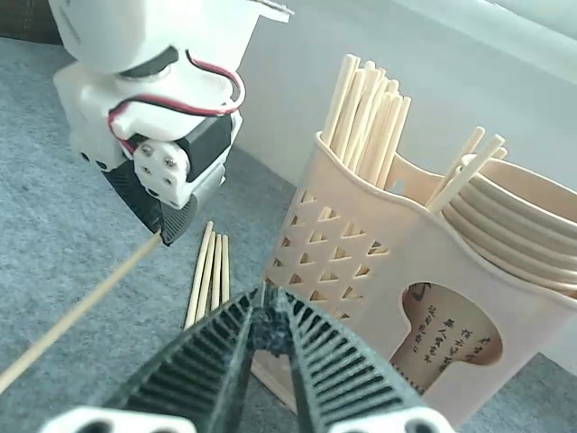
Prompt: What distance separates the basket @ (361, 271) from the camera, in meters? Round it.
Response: 0.21 meters

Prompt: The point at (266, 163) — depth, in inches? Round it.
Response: 22 inches

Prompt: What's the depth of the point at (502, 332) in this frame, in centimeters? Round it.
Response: 18 centimeters

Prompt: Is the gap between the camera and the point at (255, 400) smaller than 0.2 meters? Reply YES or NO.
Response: NO

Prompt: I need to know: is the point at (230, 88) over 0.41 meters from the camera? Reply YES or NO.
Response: NO

